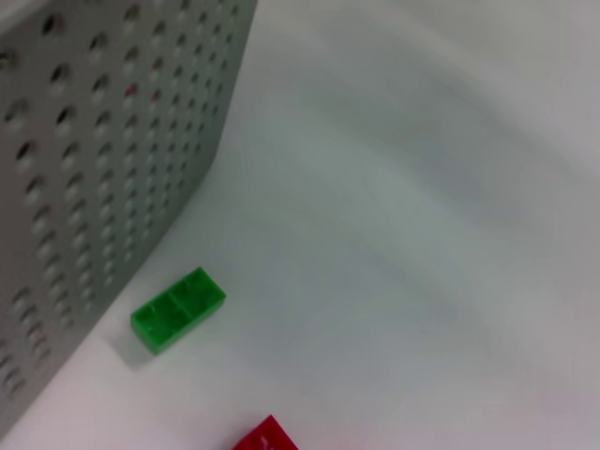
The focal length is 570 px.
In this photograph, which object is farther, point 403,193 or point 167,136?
point 403,193

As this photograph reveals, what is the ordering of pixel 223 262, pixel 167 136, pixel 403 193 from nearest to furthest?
pixel 167 136
pixel 223 262
pixel 403 193

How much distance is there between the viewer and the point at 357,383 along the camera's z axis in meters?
0.220

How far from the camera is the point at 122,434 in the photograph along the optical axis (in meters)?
0.190

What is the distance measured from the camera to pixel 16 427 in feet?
0.598

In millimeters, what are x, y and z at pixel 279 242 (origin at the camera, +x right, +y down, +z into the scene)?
(-6, 6, 243)

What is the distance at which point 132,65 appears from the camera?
117 millimetres

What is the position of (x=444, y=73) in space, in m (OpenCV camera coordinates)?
(0.086, -0.088, 0.326)

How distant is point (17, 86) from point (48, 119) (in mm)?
14

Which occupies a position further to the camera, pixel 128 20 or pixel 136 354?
pixel 136 354

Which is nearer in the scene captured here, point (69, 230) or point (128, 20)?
point (128, 20)

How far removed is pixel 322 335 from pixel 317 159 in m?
0.087

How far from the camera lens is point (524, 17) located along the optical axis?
0.376 metres

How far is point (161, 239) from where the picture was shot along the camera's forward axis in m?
0.229

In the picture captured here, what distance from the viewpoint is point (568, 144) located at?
32.2cm

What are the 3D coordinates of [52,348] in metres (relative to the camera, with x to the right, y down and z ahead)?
(-0.068, 0.034, 0.164)

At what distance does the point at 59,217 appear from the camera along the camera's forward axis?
0.405 ft

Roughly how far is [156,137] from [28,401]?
90mm

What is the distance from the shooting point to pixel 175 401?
200mm

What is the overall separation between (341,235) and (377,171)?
0.144 ft

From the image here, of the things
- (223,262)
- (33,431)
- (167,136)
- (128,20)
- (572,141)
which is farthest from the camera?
(572,141)

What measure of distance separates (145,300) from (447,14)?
26.0 cm

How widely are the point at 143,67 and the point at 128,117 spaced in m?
0.012
